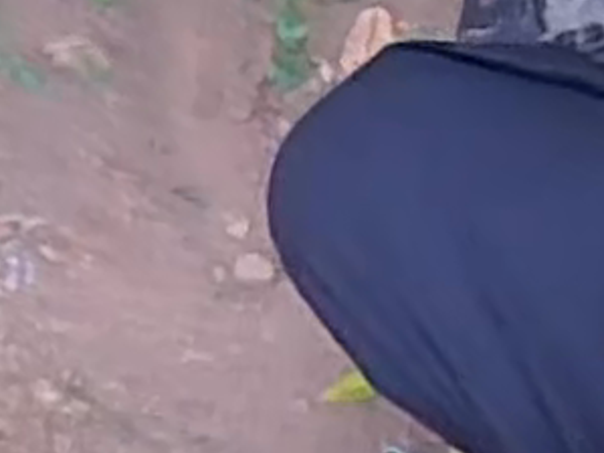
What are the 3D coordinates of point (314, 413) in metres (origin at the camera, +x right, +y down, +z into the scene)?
(0.007, 0.113, 0.910)

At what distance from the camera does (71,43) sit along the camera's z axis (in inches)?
43.86

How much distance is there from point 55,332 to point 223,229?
0.13 meters

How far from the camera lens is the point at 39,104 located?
108.5cm

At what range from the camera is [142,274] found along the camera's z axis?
99.2cm

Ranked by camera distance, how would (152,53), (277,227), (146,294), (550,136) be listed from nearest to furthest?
(550,136), (277,227), (146,294), (152,53)

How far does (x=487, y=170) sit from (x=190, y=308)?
42.5 centimetres

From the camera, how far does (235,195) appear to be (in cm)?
101.8

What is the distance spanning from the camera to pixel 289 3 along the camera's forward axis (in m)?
1.11

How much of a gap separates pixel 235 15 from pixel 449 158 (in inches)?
21.85

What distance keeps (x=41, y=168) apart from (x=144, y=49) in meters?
0.12

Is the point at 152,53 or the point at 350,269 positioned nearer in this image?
the point at 350,269

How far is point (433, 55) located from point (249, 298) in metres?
0.36

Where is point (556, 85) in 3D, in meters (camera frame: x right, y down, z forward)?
(0.106, -0.059, 0.626)

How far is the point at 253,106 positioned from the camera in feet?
3.48

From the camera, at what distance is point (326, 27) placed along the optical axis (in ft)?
3.57

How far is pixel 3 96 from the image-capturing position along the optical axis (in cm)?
109.1

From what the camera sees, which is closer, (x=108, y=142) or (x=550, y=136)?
(x=550, y=136)

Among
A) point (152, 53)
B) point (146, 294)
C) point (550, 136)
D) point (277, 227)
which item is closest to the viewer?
point (550, 136)

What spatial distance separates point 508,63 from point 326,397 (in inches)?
13.10

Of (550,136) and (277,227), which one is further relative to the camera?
(277,227)

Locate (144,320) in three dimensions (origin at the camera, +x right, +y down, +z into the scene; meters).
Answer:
(-0.100, 0.060, 0.969)

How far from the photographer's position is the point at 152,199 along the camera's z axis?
1026mm
